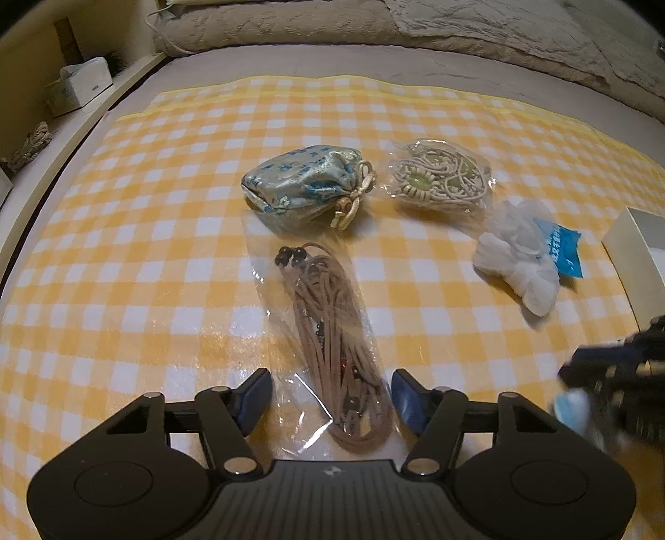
The distance between the lens and the checked cloth at (137, 233) is twenty-one centimetres.
The surface at (171, 138) lies at roughly twenty-eight centimetres from the camera.
Relative to the camera, the surface at (560, 198) sits at a depth of twenty-five centimetres.
Straight-line distance, the blue sachet at (563, 249) to the surface at (365, 276): seventeen centimetres.
Comparing the blue sachet at (563, 249) and the surface at (228, 144), the more distant object is the surface at (228, 144).
The photo places the blue brocade pouch at (306, 187) at a depth of eighteen centimetres.
